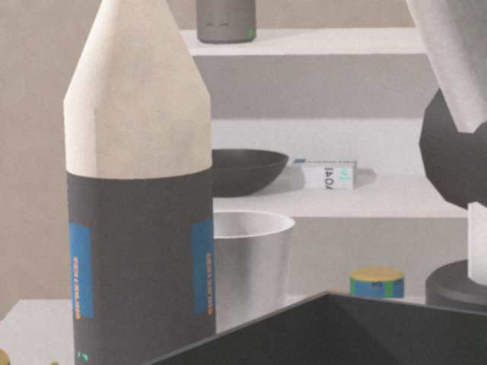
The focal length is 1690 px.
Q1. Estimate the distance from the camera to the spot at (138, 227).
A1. 85.4 centimetres

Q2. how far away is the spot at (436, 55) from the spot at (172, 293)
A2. 28.6 centimetres

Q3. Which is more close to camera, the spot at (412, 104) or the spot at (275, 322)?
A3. The spot at (275, 322)

